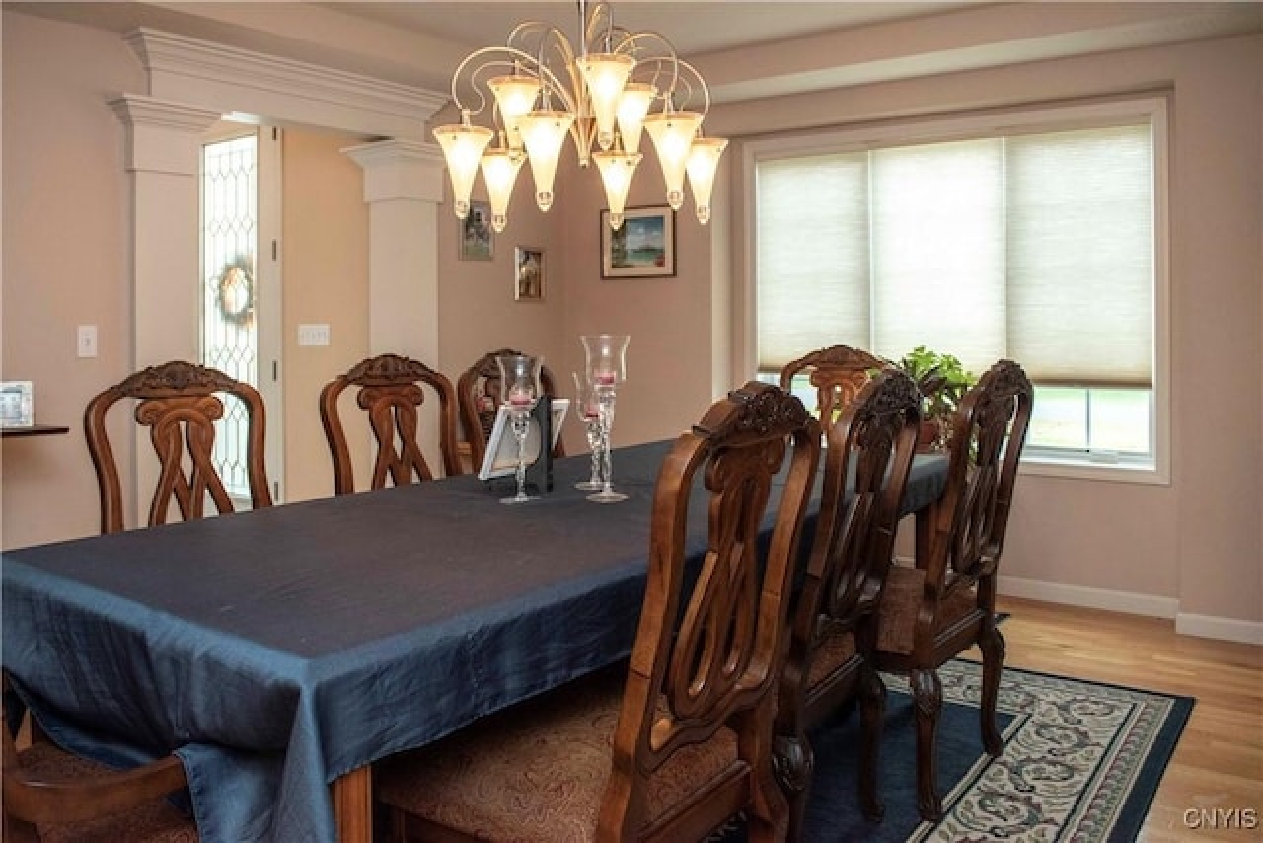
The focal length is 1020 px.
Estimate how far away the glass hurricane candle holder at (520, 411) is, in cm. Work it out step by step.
Opposite edges: (518, 354), (518, 503)
Real size ≈ 37.3 cm
Size in the image = 503 − 354 = 149 px
Depth = focal length × real size / size in the image = 1020 × 37.3 / 149 = 255.3 cm
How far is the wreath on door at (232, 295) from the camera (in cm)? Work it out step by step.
Opposite edges: (238, 257), (238, 325)
Real size ≈ 38.3 cm
Size in the image = 325 − 257 = 68 px
Depth = focal length × real size / size in the image = 1020 × 38.3 / 68 = 574.5 cm
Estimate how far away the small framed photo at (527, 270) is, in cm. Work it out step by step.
Opposite edges: (529, 246), (528, 300)
Real size ≈ 28.8 cm
Size in the image = √((529 − 528)² + (300 − 246)²) = 54 px
Depth = focal length × real size / size in the image = 1020 × 28.8 / 54 = 544.0 cm
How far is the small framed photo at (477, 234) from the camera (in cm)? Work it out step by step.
Opposite edges: (478, 201), (476, 261)
Real size ≈ 30.3 cm
Size in the image = √((478 − 476)² + (261 − 201)²) = 60 px
Depth = focal length × real size / size in the image = 1020 × 30.3 / 60 = 515.1 cm
